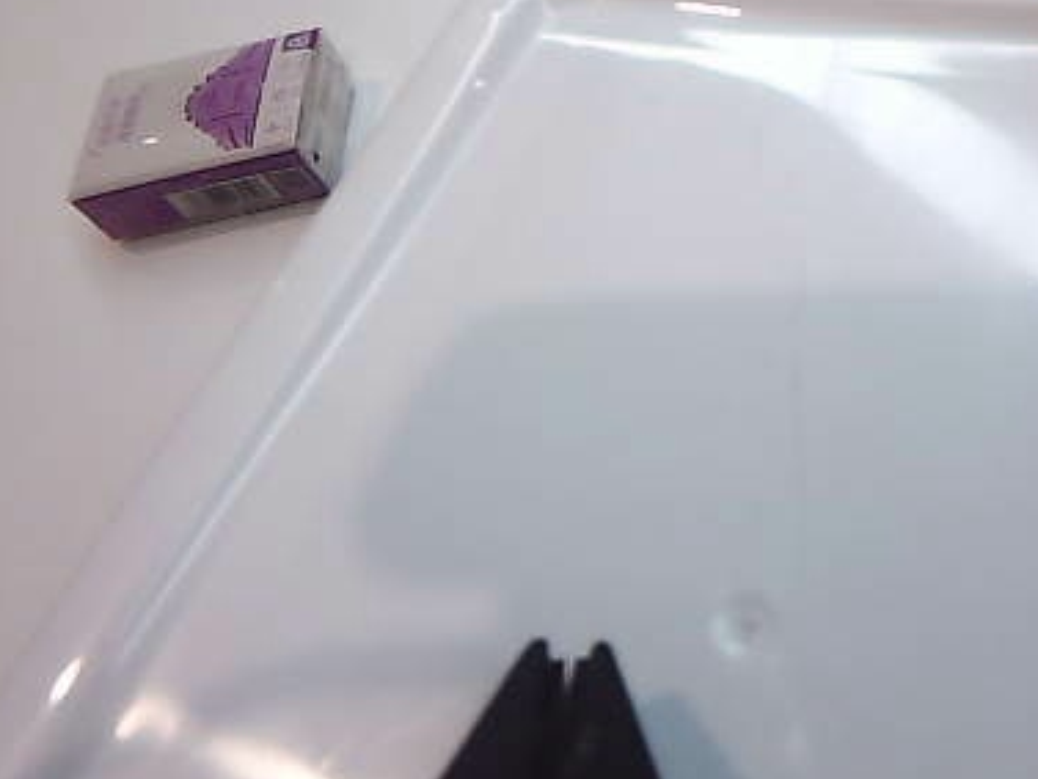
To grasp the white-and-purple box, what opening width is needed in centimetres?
5.4 cm
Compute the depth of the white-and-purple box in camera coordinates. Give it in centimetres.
38.1 cm
